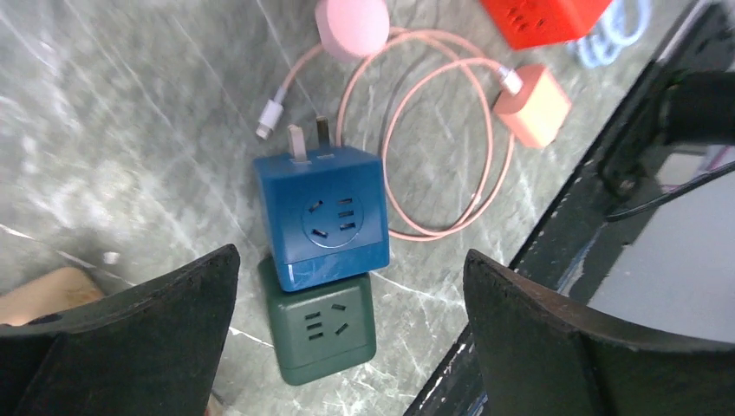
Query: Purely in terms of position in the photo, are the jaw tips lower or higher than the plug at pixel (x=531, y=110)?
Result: lower
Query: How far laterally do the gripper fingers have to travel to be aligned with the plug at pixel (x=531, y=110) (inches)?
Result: 4.6 to the right
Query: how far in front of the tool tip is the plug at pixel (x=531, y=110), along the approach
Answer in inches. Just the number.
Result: 5.3
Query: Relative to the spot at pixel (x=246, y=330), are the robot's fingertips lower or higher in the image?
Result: higher
